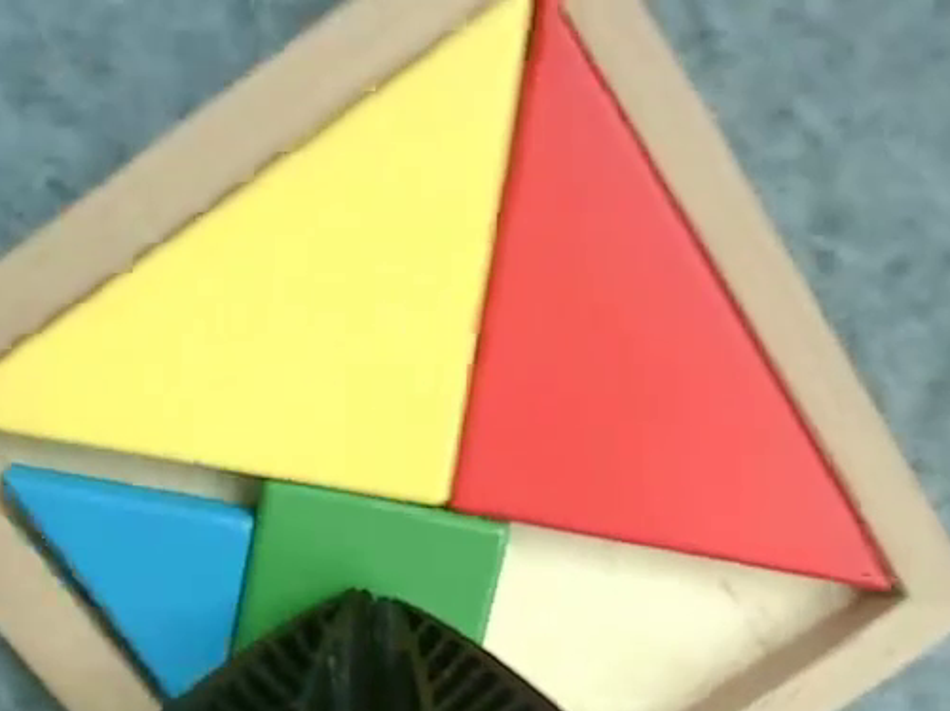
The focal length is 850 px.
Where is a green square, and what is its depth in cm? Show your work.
Location: (389, 537)
Edge pixels: (249, 564), (492, 606)
Size in pixels = √((492 - 249)² + (606 - 564)²) = 247 px
Physical size ≈ 3.6 cm
Depth = focal length · physical size / size in pixels = 850 · 3.6 / 247 = 12.4 cm
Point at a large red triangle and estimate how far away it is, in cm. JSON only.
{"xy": [634, 380], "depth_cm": 11.8}
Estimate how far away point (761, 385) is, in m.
0.120
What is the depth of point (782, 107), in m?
0.123
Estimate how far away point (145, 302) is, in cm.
11.3
